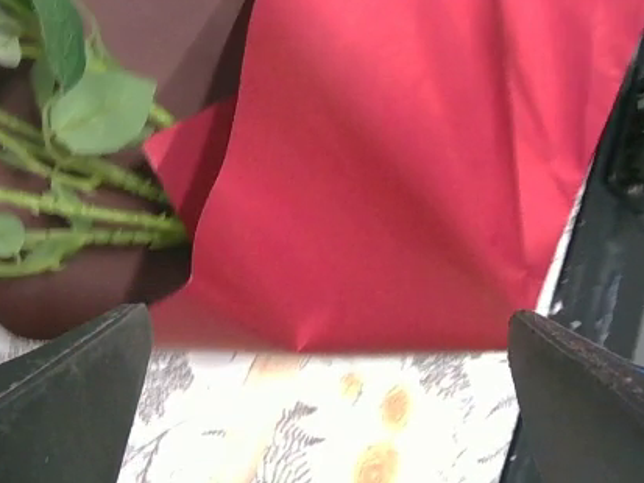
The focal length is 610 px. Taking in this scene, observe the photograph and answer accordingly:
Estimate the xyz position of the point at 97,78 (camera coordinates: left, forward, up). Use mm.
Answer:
(90, 245, 65)

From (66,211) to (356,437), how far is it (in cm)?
21.6

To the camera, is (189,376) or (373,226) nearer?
(189,376)

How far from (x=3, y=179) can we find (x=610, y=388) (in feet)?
0.837

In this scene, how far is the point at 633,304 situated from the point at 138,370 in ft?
1.753

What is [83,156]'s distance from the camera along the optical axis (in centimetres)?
26.5

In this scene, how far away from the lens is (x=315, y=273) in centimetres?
33.3

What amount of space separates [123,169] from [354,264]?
0.134 metres

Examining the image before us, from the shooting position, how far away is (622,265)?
552 mm

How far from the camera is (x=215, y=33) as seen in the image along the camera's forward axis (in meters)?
0.328

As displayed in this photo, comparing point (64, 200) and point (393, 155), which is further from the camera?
point (393, 155)

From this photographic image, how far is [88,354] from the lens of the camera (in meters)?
0.113

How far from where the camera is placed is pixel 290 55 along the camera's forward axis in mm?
319

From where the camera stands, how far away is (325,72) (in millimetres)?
324

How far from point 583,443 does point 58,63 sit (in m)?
0.212

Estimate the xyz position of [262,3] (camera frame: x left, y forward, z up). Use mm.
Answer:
(30, 315, 122)

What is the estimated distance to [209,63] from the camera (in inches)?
12.81

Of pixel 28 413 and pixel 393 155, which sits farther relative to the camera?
pixel 393 155

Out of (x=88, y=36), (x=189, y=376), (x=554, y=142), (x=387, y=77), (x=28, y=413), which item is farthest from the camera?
(x=554, y=142)

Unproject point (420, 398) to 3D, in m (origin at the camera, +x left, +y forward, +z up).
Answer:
(-0.065, 0.400, -0.103)

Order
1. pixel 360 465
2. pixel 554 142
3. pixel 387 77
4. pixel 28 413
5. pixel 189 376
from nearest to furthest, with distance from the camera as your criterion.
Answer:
pixel 28 413 < pixel 189 376 < pixel 387 77 < pixel 360 465 < pixel 554 142

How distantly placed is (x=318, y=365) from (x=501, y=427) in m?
0.173

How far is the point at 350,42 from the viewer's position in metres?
0.328
